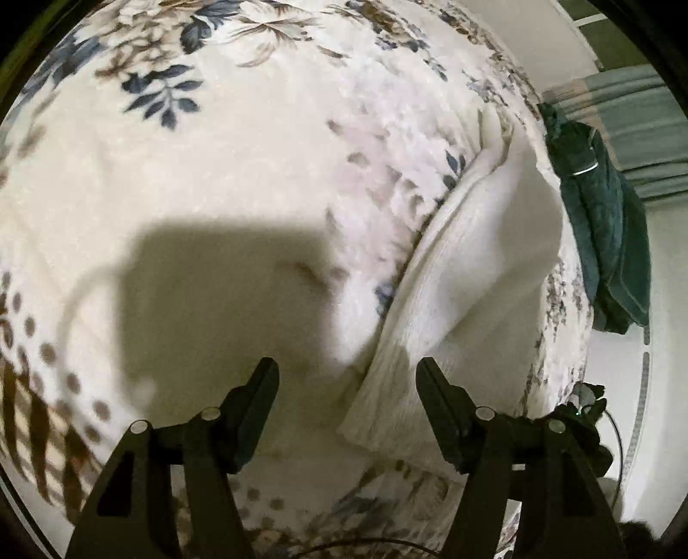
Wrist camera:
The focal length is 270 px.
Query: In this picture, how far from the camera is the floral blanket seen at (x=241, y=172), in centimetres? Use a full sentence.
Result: Seen from the camera, the floral blanket seen at (x=241, y=172) lies at a depth of 11.8 cm.
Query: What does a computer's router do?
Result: Directs data between networks.
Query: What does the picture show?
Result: A gripper's black jaws hover over a flower-patterned blanket with a white cloth item lying on it and a dark green cloth item near the edge.
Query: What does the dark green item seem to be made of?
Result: It seems to be made of soft fabric.
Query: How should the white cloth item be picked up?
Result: Pinch a fold and lift gently.
